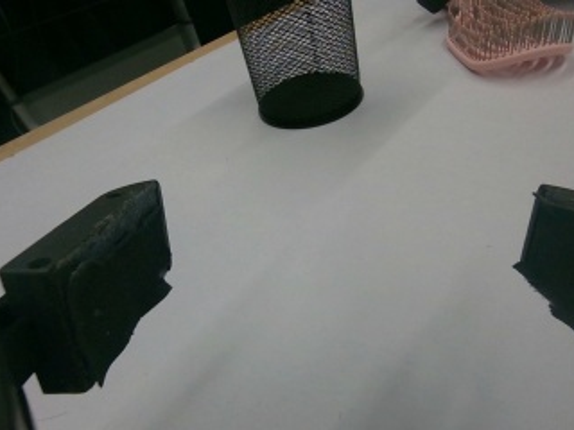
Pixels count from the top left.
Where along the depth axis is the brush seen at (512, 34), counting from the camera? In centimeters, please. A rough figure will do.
It's roughly 28 centimeters from the lens.
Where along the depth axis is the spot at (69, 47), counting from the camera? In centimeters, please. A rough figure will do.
It's roughly 156 centimeters from the lens.
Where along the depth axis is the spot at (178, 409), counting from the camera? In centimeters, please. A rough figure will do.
It's roughly 15 centimeters from the lens.
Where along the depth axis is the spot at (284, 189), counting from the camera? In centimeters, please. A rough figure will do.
It's roughly 23 centimeters from the lens.
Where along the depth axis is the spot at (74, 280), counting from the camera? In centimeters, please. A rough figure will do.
It's roughly 7 centimeters from the lens.
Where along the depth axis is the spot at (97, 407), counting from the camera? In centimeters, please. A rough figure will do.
It's roughly 15 centimeters from the lens.
